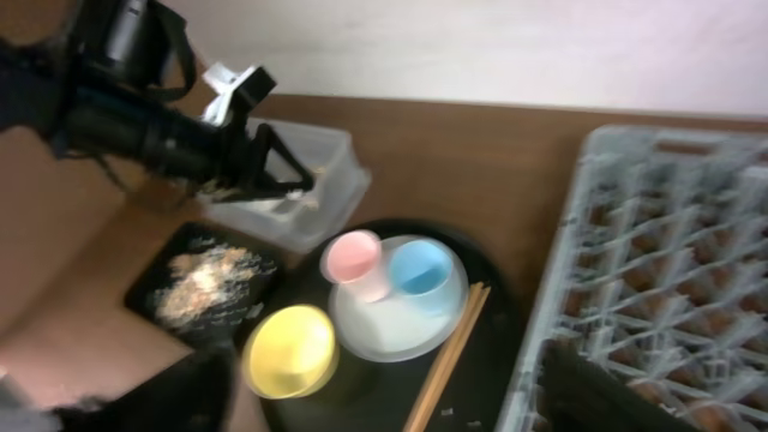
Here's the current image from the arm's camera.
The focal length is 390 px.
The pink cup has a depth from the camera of 50.2 cm.
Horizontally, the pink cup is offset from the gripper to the left.
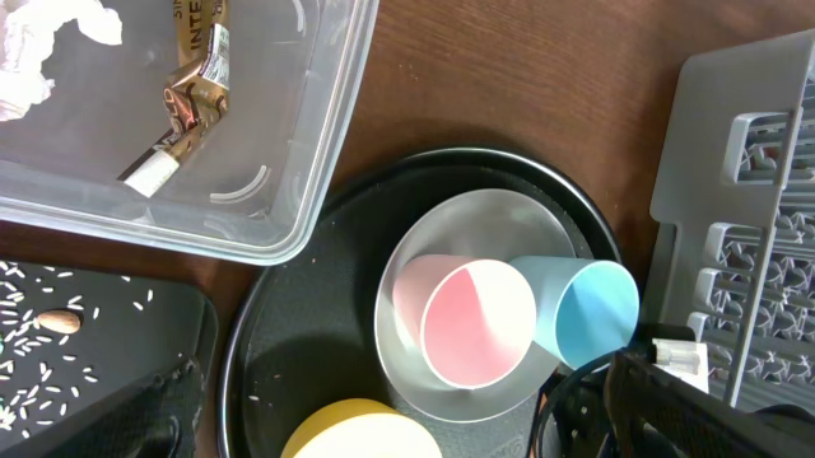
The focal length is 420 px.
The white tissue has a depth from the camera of 19.1 cm.
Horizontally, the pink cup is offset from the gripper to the right.
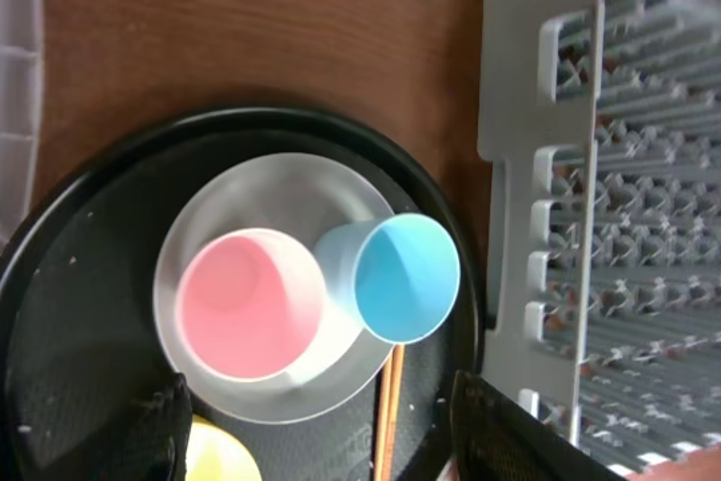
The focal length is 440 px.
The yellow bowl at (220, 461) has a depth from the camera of 26.0 cm.
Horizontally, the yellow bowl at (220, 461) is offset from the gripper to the left.
